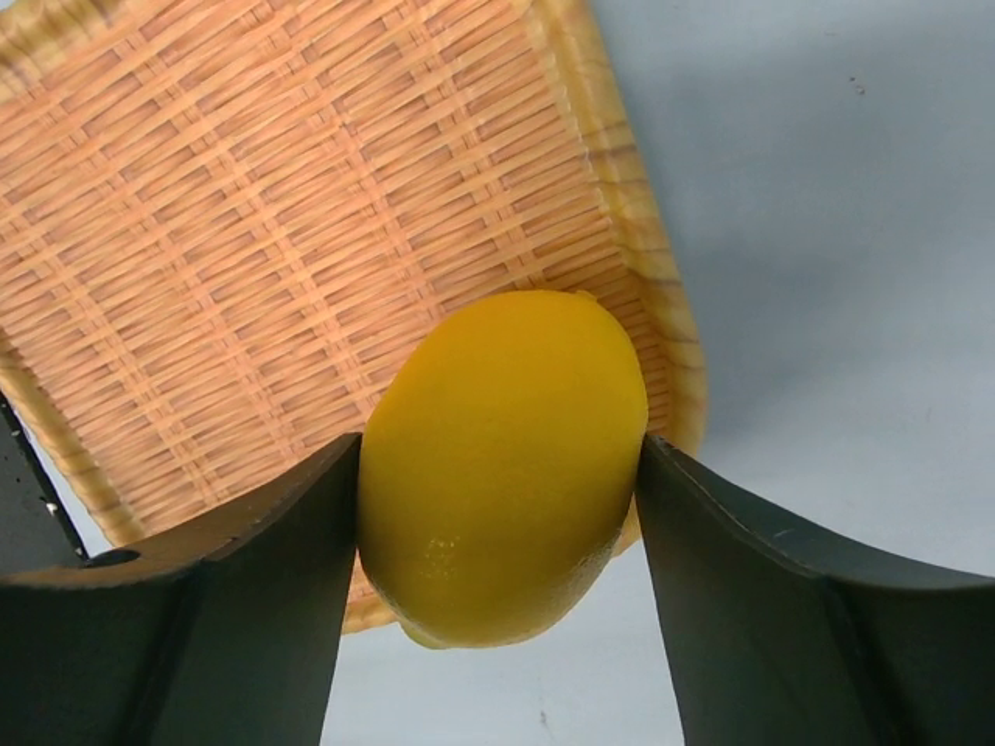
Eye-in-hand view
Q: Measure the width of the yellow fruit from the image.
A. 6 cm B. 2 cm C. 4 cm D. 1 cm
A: A.
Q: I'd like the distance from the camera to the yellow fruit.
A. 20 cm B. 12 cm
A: B.
